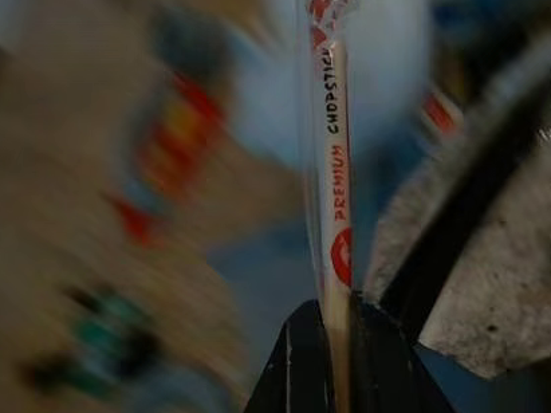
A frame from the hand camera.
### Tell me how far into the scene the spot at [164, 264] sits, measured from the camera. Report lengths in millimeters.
The estimated depth of the spot at [164, 264] from the camera is 243 millimeters.

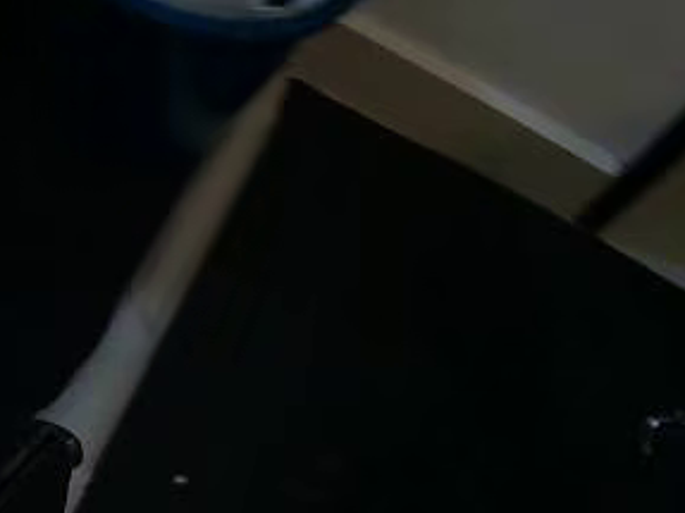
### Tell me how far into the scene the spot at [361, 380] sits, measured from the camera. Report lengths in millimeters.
The estimated depth of the spot at [361, 380] from the camera is 869 millimeters.

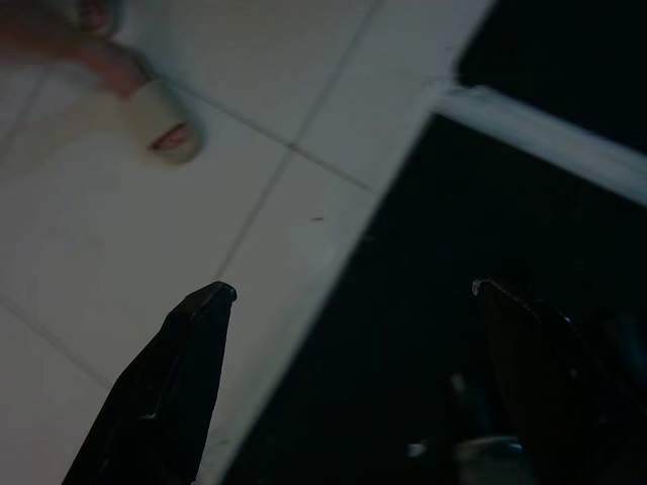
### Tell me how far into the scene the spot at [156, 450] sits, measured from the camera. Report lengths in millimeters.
The estimated depth of the spot at [156, 450] from the camera is 67 millimeters.

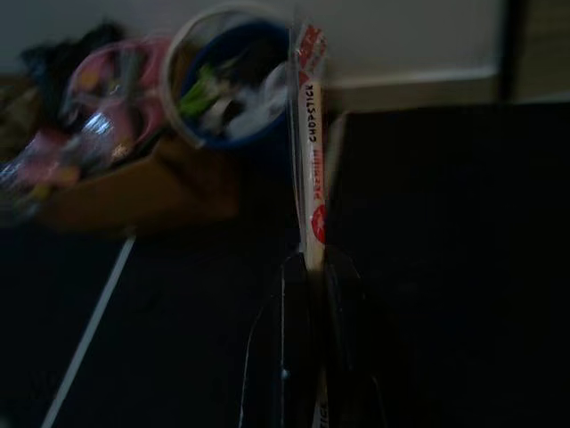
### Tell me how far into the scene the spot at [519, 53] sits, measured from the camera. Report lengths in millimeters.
The estimated depth of the spot at [519, 53] from the camera is 687 millimeters.

